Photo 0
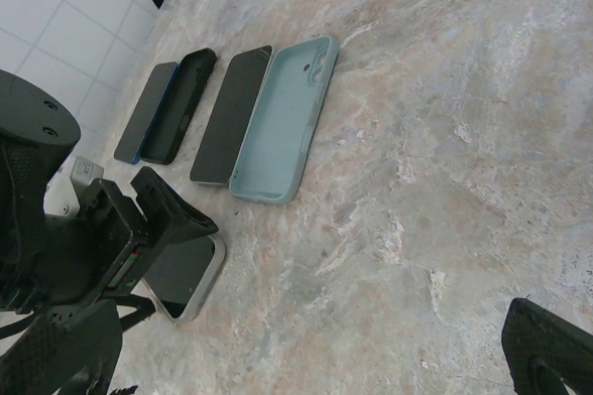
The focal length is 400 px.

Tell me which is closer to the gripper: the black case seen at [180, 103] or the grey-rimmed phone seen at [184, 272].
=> The closer one is the grey-rimmed phone.
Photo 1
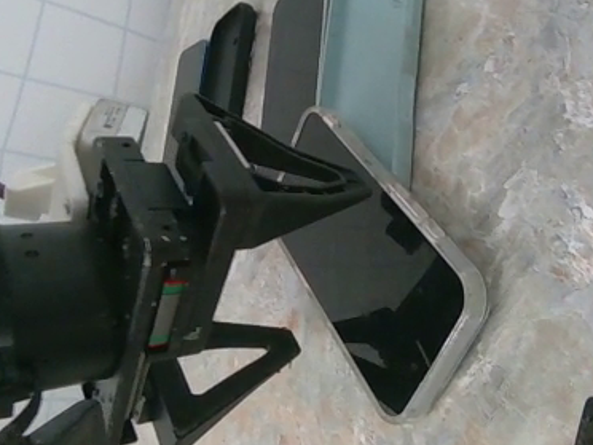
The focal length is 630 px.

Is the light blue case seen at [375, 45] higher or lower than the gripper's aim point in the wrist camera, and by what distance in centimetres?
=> The light blue case seen at [375, 45] is 0.6 centimetres up.
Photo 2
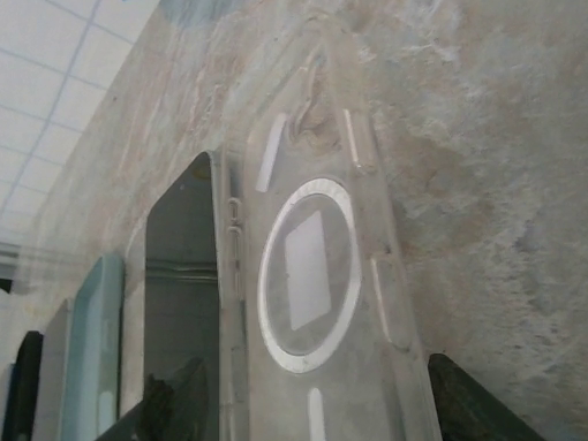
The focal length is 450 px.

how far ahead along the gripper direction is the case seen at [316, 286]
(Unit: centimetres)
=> 4.1 centimetres more.
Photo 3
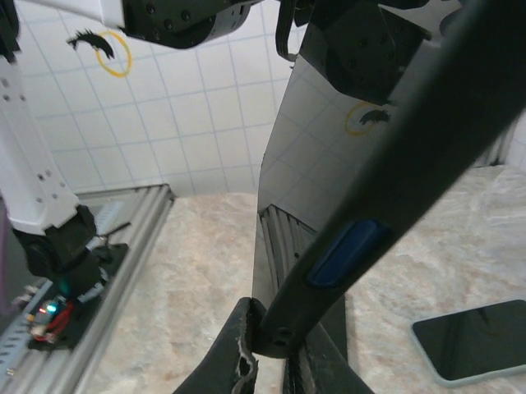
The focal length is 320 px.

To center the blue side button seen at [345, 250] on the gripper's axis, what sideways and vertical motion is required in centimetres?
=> Move 1.2 centimetres to the right and 4.1 centimetres up to align with the blue side button seen at [345, 250].
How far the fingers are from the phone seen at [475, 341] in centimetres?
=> Roughly 35.4 centimetres.
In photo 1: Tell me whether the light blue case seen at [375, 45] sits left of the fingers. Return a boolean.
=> False
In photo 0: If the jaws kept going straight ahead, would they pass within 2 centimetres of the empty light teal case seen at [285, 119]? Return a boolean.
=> False
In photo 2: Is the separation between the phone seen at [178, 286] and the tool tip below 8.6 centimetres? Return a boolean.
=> False
